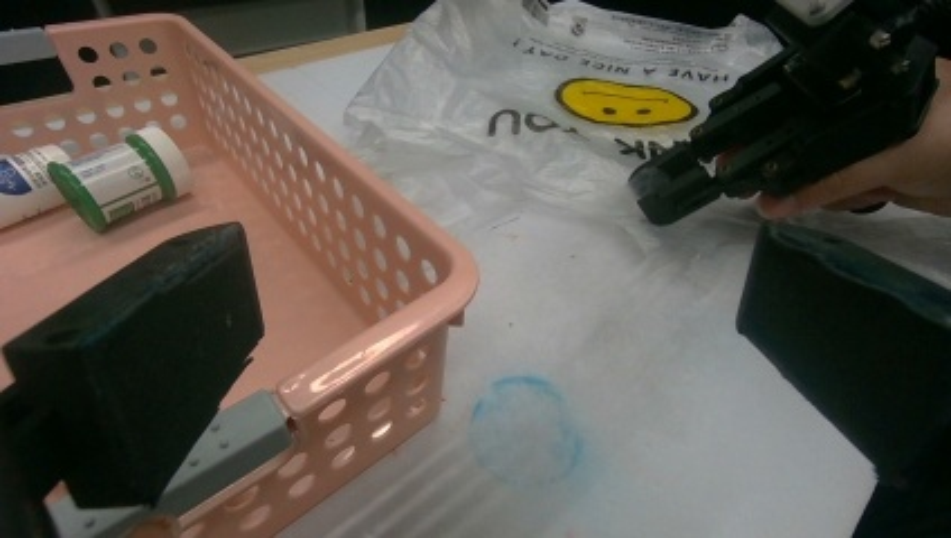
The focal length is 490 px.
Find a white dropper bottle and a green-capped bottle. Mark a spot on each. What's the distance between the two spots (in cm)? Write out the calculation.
White dropper bottle: pixel (23, 187), depth ≈ 25.3 cm
Green-capped bottle: pixel (124, 175), depth ≈ 25.5 cm
Offset in the image plane ≈ 5.2 cm
Depth offset = 25.5 - 25.3 = 0.2 cm
Distance = √(offset in the image plane² + depth offset²) = √(5.2² + 0.2²) = 5.2 cm
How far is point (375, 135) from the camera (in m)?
0.358
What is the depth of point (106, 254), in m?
0.252
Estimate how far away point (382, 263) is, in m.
0.188
